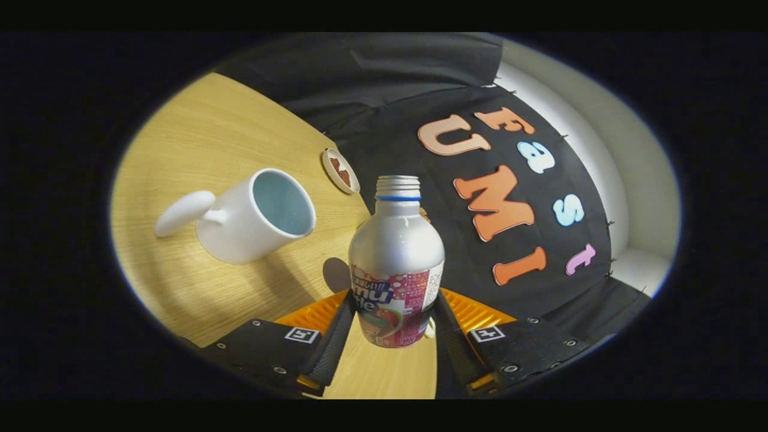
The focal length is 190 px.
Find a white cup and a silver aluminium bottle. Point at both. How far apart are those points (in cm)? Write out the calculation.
White cup: at (254, 216), depth ~ 11.2 cm
Silver aluminium bottle: at (396, 252), depth ~ 10.6 cm
Difference across the image ~ 10.1 cm
Depth difference = 11.2 - 10.6 = 0.6 cm
Distance = sqrt(difference across the image**2 + depth difference**2) = sqrt(10.1**2 + 0.6**2) = 10.1 cm
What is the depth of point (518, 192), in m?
0.717
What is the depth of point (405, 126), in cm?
86.8
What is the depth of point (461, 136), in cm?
80.0
